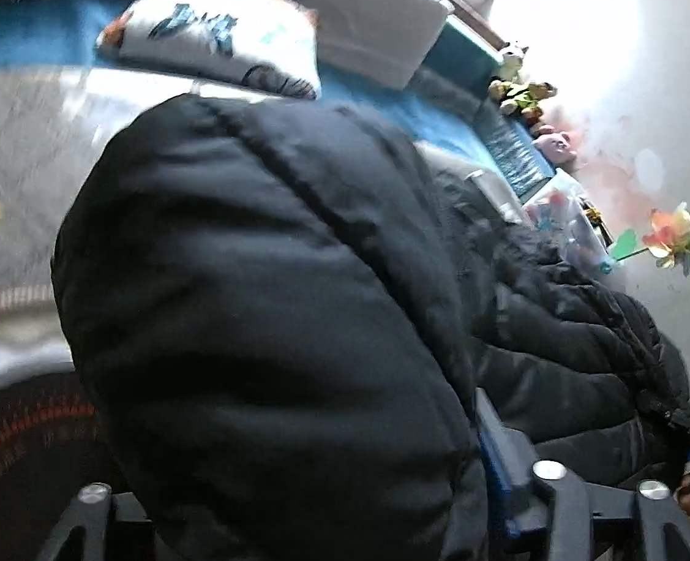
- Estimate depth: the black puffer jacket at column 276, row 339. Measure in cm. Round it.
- 7 centimeters
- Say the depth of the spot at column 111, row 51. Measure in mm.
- 695 millimeters
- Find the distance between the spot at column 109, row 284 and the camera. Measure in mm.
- 72 millimeters
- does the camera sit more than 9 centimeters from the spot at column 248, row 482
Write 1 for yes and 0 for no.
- 0
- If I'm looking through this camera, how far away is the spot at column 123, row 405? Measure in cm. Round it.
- 7 centimeters
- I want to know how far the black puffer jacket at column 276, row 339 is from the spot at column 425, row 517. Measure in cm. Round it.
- 5 centimeters
